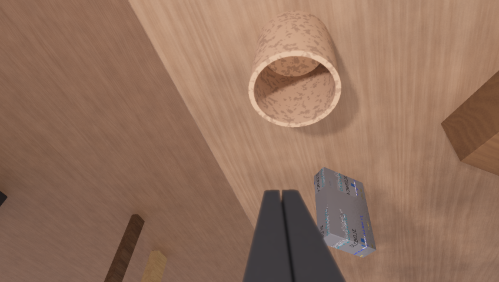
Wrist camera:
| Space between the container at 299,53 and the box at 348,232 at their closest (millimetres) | 124 |
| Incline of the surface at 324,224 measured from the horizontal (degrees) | 90 |
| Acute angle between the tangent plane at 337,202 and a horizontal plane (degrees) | 90 |
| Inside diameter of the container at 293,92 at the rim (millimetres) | 57 |
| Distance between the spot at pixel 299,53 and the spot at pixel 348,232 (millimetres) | 200 |
